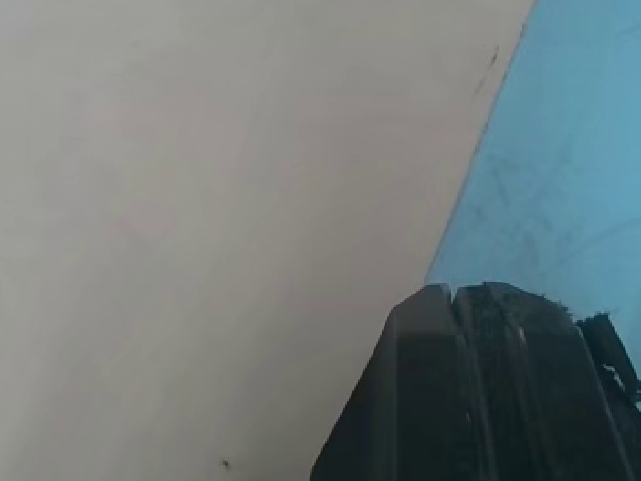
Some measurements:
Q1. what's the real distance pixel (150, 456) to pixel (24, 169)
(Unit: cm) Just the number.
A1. 5.6

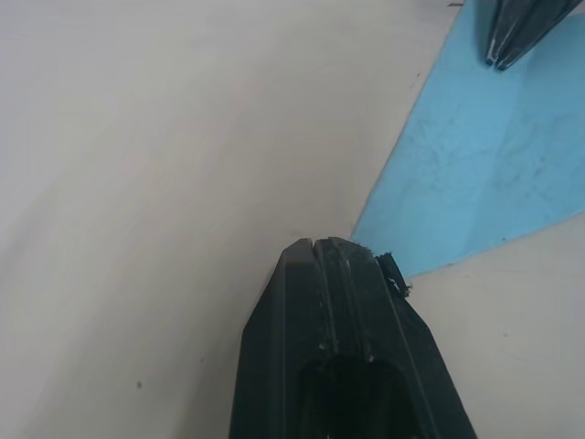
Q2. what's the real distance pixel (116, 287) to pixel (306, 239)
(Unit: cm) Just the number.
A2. 5.5

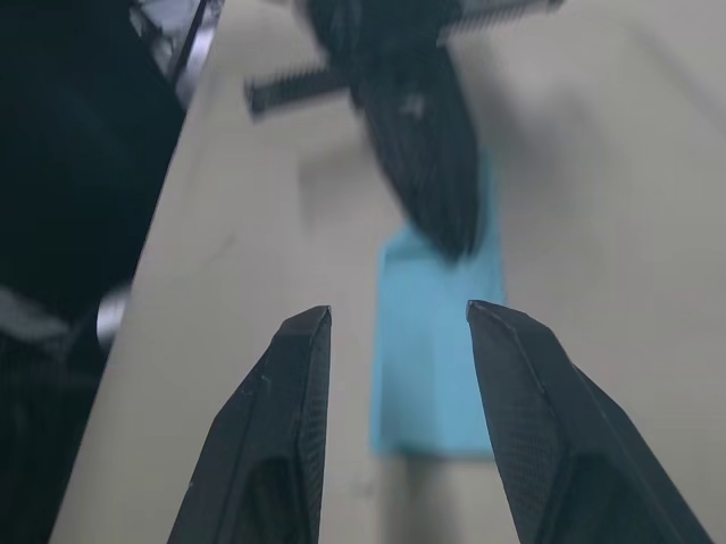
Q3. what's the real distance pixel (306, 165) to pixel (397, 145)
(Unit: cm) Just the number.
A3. 6.5

